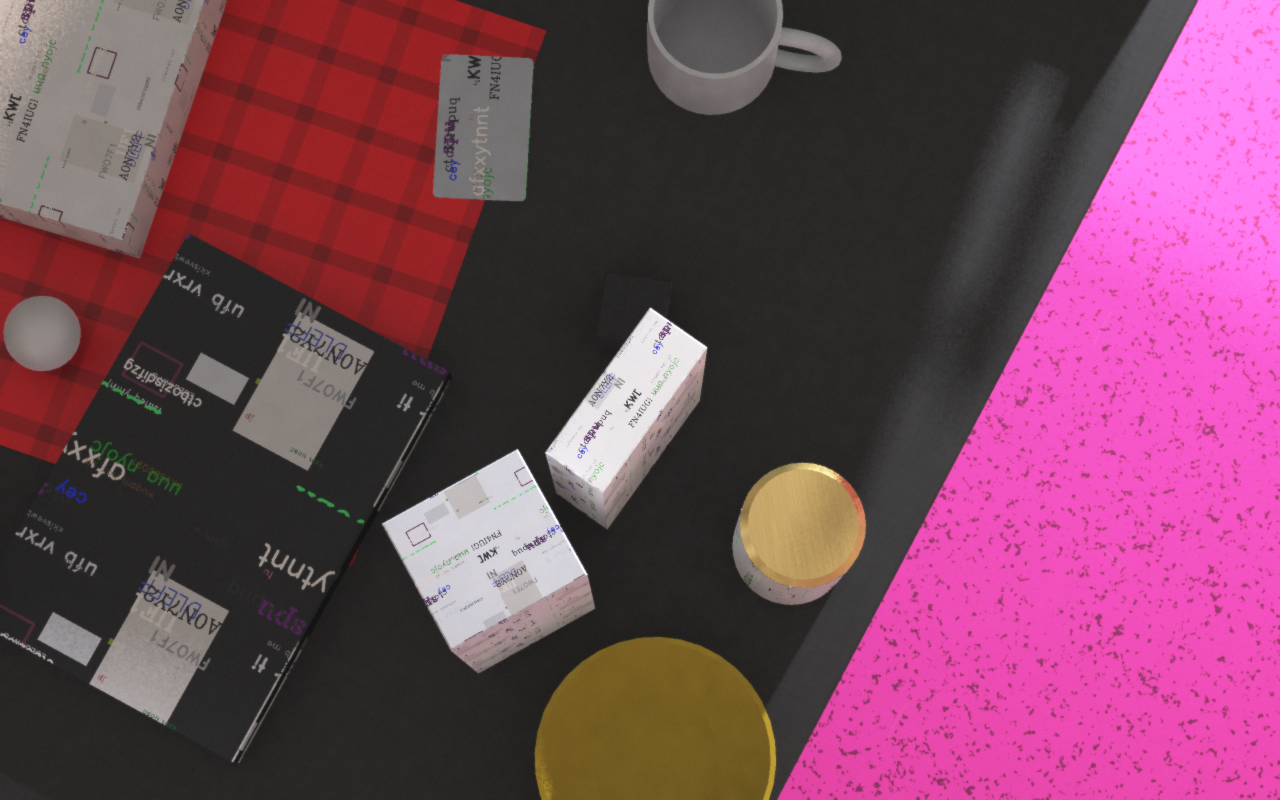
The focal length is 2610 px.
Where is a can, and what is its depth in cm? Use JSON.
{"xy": [798, 533], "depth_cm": 136.3}
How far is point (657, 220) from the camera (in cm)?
151.4
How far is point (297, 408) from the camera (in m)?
1.472
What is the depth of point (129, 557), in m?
1.459
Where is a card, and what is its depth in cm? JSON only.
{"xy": [483, 127], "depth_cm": 152.1}
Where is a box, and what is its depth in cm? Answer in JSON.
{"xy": [627, 418], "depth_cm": 131.9}
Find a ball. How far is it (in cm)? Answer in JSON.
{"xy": [42, 333], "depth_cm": 146.0}
